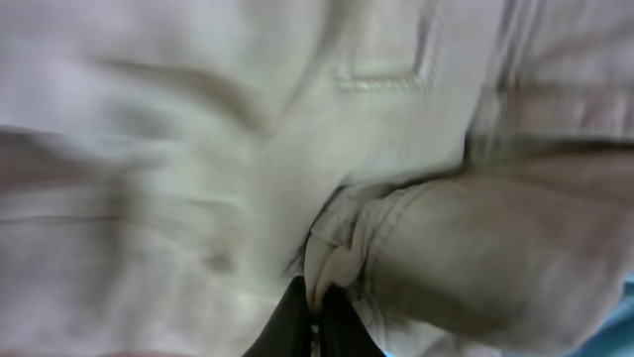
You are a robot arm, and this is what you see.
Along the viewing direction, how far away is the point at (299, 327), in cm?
6.5 cm, roughly.

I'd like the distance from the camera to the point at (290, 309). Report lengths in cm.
I'd say 7.1 cm.

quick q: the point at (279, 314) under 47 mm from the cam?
no

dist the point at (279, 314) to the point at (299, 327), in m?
That's roughly 0.006 m.

